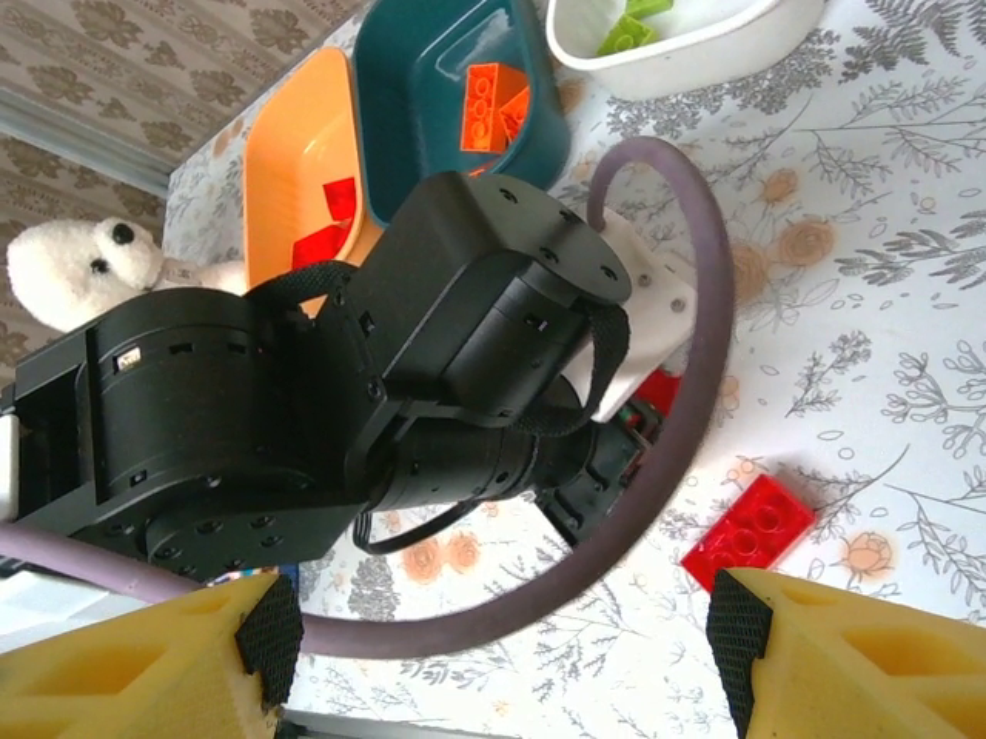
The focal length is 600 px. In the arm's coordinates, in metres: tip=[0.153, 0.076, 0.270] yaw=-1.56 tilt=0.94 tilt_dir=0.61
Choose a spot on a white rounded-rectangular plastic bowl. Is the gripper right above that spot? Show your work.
White rounded-rectangular plastic bowl: at (714, 42)
Spot straight below the gripper: (829, 558)
Error right in the image: about -0.002 m
Error up in the image: about 0.270 m
Image right, in the arm's axes = (cos(yaw), sin(yaw)) = (cos(-1.56), sin(-1.56)) = (0.011, -1.000)
Image up, in the arm's axes = (-sin(yaw), cos(yaw)) = (1.000, 0.011)
Move = error right * image right + error up * image up = -0.002 * (0.011, -1.000) + 0.270 * (1.000, 0.011) = (0.270, 0.005) m
Target = tip + move = (0.153, 0.076) + (0.270, 0.005) = (0.423, 0.081) m
Distance to move = sqrt(0.270^2 + 0.005^2) = 0.270 m
Lined up (within 0.02 m)? 0.270 >= 0.02, so no
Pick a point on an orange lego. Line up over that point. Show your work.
Orange lego: at (495, 85)
Spot straight below the gripper: (829, 558)
Error right in the image: about -0.163 m
Error up in the image: about 0.344 m
Image right, in the arm's axes = (cos(yaw), sin(yaw)) = (cos(-1.56), sin(-1.56)) = (0.011, -1.000)
Image up, in the arm's axes = (-sin(yaw), cos(yaw)) = (1.000, 0.011)
Move = error right * image right + error up * image up = -0.163 * (0.011, -1.000) + 0.344 * (1.000, 0.011) = (0.342, 0.167) m
Target = tip + move = (0.153, 0.076) + (0.342, 0.167) = (0.495, 0.243) m
Distance to move = sqrt(0.342^2 + 0.167^2) = 0.381 m
Already lined up (within 0.02 m)? 0.381 >= 0.02, so no
